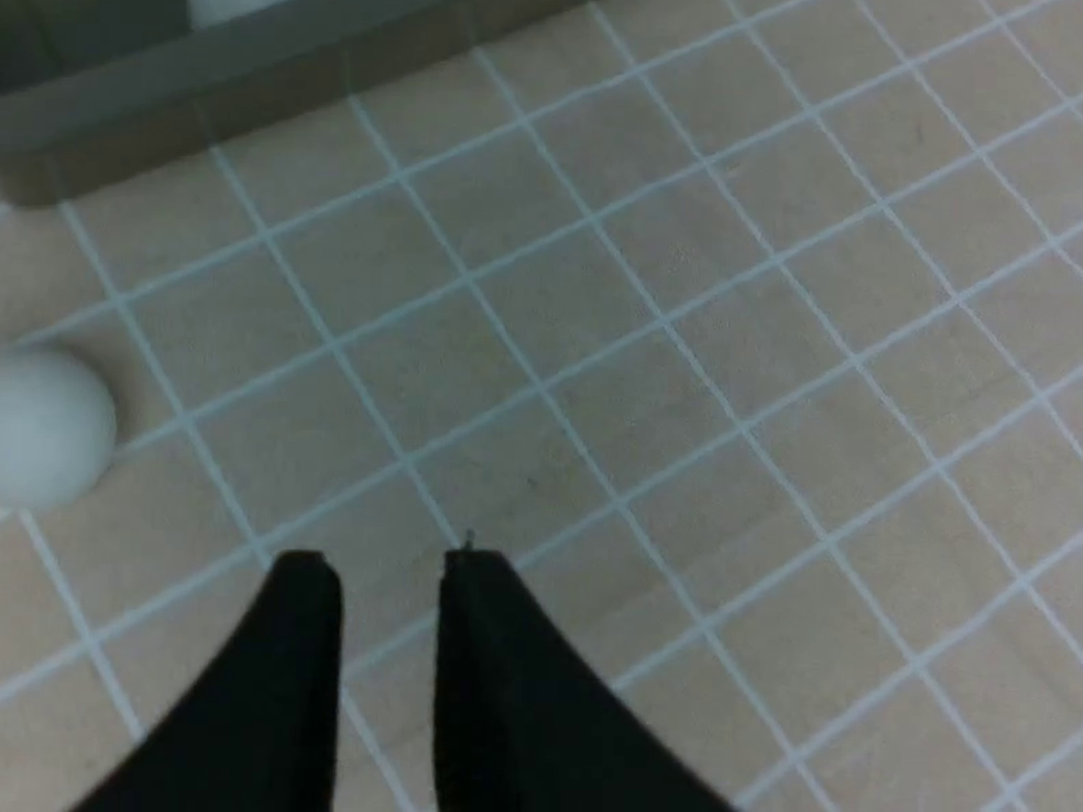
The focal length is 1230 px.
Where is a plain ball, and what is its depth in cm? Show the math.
Position in the image: (36, 412)
Endpoints: (31, 349), (31, 508)
Span in pixels = 508 - 349 = 159 px
Physical span ≈ 3.8 cm
Distance = focal length * physical span / span in pixels = 1230 * 3.8 / 159 = 29.4 cm
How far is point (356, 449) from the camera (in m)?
0.342
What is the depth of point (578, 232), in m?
0.386
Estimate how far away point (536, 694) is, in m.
0.088
